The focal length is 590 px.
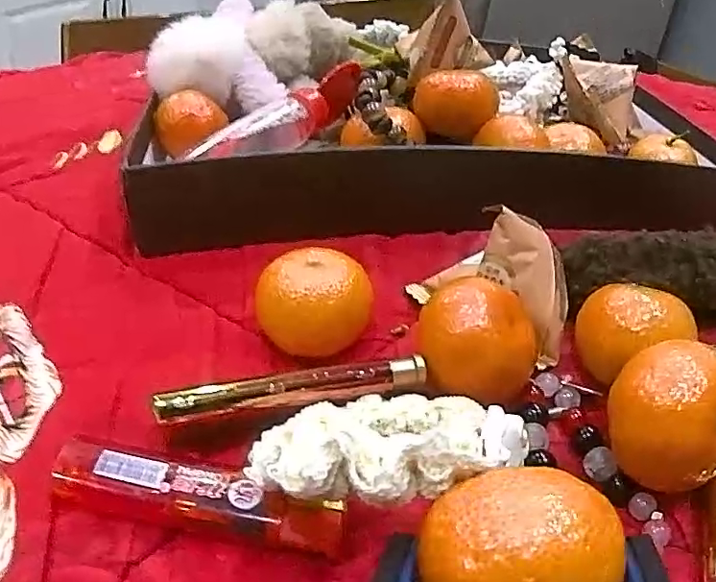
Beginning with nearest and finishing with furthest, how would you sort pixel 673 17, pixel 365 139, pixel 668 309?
pixel 668 309 → pixel 365 139 → pixel 673 17

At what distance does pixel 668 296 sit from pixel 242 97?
22.2 centimetres

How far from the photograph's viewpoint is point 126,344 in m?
0.19

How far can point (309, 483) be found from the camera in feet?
0.38

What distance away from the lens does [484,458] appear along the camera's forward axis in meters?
0.11

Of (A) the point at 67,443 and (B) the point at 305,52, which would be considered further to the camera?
(B) the point at 305,52

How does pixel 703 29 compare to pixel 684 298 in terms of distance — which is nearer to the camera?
pixel 684 298

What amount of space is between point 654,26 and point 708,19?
0.452 feet

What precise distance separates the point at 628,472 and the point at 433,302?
7.3cm

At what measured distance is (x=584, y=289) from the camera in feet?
0.65

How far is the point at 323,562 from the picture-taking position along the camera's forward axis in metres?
0.13

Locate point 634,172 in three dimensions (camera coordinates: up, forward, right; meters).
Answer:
(0.059, 0.247, 0.123)

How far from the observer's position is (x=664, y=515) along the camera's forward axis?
139 mm

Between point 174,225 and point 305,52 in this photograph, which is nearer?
point 174,225

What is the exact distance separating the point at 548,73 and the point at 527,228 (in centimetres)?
15.1

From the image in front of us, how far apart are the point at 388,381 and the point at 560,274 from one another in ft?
0.25

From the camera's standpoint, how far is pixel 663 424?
12.7 centimetres

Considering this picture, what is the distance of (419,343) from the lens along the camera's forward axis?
16.6 centimetres

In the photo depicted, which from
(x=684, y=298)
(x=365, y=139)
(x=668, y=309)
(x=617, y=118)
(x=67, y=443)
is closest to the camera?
(x=67, y=443)

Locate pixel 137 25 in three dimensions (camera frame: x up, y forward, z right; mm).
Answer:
(331, 646, -290)

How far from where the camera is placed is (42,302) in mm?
207

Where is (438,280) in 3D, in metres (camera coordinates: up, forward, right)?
(0.004, 0.213, 0.029)

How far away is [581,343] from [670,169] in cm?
12.8
